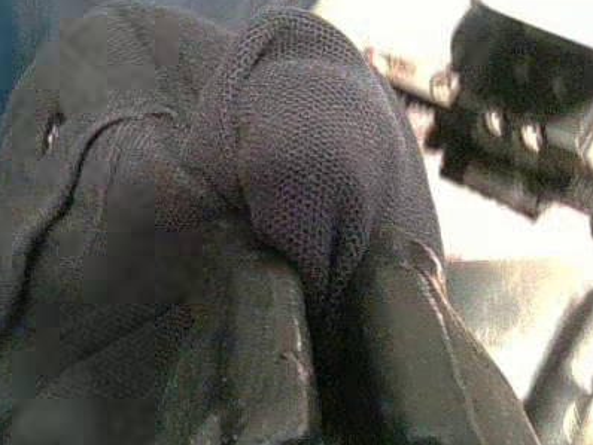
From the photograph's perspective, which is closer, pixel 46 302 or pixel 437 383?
pixel 437 383

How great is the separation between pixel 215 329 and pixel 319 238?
0.056 feet

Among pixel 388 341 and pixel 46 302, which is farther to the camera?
pixel 46 302

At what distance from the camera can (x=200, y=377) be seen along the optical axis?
6.4 centimetres

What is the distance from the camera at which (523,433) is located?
0.064 m

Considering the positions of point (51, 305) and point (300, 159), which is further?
point (51, 305)

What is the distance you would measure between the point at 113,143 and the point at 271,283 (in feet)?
0.165

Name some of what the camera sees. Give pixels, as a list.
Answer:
- black mesh garment (288, 133)

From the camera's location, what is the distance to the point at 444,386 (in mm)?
63

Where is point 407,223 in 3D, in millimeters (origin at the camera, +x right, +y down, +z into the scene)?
(16, 0, 92)

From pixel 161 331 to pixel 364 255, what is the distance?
1.66 inches

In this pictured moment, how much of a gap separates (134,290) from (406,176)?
0.051 meters

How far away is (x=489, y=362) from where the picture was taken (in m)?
0.069

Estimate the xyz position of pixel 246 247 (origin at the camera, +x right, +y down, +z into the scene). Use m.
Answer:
(-0.006, 0.003, 0.077)

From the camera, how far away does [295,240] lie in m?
0.074

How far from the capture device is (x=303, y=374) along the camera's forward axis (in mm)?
62

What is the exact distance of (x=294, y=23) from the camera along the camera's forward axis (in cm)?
8.9

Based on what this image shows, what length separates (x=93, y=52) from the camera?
127mm
